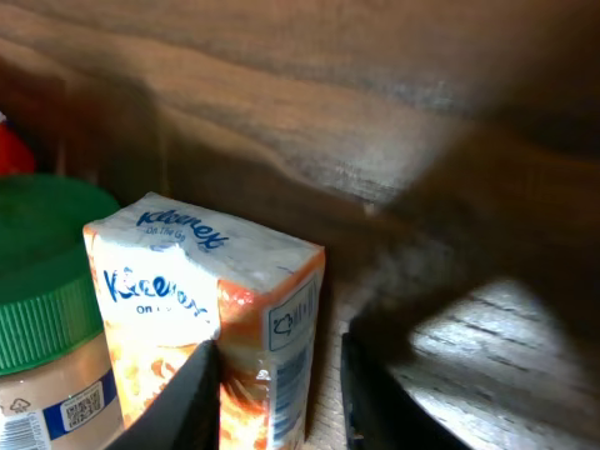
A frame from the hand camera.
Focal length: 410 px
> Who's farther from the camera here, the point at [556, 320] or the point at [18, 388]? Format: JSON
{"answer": "point at [18, 388]"}
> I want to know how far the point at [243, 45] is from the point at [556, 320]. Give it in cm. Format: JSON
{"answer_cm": 7.6}
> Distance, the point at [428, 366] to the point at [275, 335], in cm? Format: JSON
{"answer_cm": 3.3}
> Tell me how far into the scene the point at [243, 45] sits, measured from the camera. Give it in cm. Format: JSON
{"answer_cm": 8.2}
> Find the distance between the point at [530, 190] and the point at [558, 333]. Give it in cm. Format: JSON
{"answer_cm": 2.5}
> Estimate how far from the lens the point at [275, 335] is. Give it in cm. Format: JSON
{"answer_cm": 8.1}
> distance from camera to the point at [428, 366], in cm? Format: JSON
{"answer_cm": 8.6}
